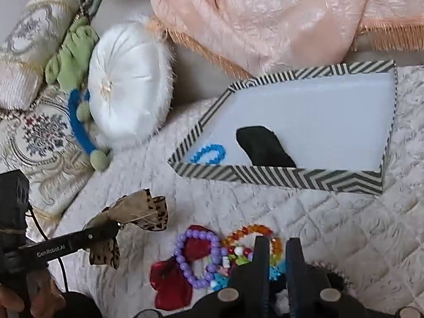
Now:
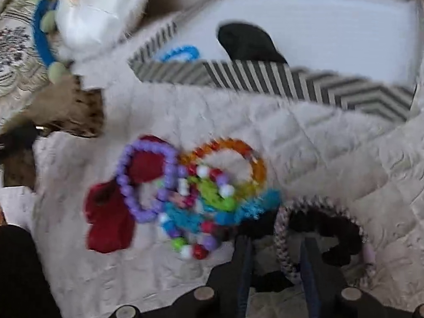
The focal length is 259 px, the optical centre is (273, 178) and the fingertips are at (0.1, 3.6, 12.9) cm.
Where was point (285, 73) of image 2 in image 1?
[288, 173]
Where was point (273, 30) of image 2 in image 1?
[279, 128]
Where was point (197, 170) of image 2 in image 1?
[234, 250]
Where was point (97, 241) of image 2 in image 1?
[163, 303]
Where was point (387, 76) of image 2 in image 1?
[368, 155]
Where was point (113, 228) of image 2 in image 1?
[175, 292]
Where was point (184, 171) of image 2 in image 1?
[225, 251]
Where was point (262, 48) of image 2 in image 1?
[272, 151]
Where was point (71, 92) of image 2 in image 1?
[145, 202]
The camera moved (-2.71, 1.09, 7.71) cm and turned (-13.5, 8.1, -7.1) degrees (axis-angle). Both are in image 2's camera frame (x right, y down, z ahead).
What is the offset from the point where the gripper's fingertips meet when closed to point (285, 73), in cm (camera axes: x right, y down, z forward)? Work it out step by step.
Match in image 1: (288, 173)
Lens distortion: too large to triangulate
Depth by eye ≈ 18.8 cm
Right of the camera ≈ 0.9 cm
Down from the camera ≈ -8.1 cm
From the fingertips = (right, down, depth) - fingertips = (0.9, -8.1, 18.8) - (0.1, 3.6, 12.9) = (0.8, -11.7, 5.9) cm
If I closed now, would that point be between the fingertips? no
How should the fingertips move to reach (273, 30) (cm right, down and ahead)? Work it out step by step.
Match in image 1: (279, 128)
Lens distortion: too large to triangulate
Depth by eye ≈ 28.4 cm
Right of the camera ≈ 0.1 cm
Down from the camera ≈ -18.3 cm
From the fingertips = (right, down, depth) - fingertips = (0.1, -18.3, 28.4) - (0.1, 3.6, 12.9) = (0.0, -21.9, 15.5) cm
If I closed now, would that point be between the fingertips? no
